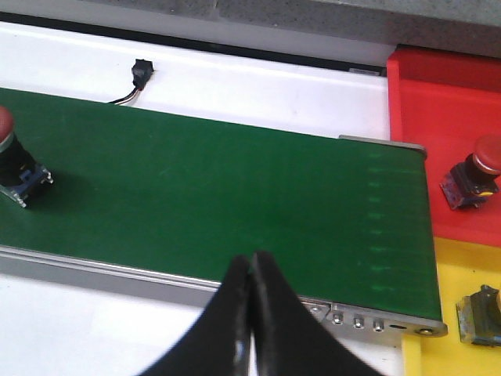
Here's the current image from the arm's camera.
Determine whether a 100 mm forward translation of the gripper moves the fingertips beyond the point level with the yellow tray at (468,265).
No.

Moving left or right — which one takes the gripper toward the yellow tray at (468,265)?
Right.

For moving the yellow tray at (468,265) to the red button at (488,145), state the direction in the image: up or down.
Up.

